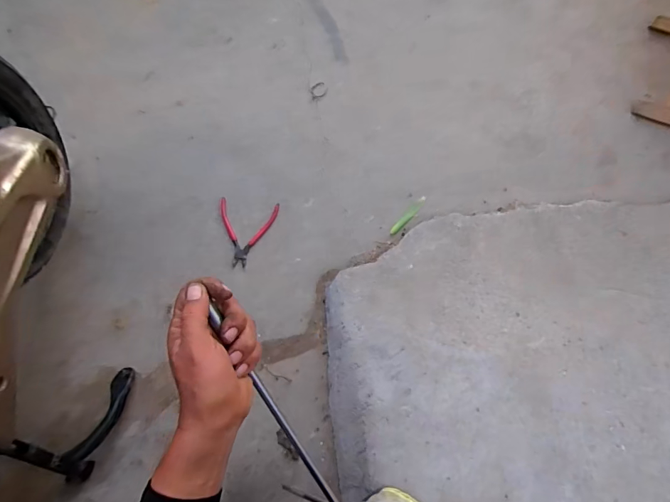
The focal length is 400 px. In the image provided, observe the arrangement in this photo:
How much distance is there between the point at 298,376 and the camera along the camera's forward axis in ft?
2.357

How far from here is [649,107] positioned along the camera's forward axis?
0.855 meters

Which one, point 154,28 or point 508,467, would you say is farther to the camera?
point 154,28

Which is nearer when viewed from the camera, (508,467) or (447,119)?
(508,467)

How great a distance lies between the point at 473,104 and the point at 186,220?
66.7 cm

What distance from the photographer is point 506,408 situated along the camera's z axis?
64.0 centimetres

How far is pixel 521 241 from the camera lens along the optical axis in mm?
754

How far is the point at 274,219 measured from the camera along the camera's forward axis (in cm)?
80.7

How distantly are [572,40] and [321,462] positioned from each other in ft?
3.445

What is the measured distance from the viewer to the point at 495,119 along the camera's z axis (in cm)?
88.0

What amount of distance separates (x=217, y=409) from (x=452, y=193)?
0.666 metres

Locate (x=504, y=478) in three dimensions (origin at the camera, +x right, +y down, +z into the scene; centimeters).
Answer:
(25.7, 34.5, 61.0)

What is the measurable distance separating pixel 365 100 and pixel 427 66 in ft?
0.555

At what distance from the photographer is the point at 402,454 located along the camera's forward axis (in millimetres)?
620

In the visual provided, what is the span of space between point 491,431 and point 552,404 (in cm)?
11.1

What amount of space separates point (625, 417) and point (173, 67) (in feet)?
3.558

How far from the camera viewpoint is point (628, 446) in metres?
0.626

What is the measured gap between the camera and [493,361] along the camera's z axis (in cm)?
66.3

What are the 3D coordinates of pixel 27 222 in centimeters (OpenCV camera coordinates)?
(-39.7, -3.6, 51.9)

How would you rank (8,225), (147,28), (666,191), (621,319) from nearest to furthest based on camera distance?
(8,225) < (621,319) < (666,191) < (147,28)

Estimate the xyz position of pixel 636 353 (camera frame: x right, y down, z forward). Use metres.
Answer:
(0.501, 0.169, 0.668)

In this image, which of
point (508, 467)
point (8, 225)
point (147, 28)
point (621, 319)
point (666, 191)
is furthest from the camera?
point (147, 28)

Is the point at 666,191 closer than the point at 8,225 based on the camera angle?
No
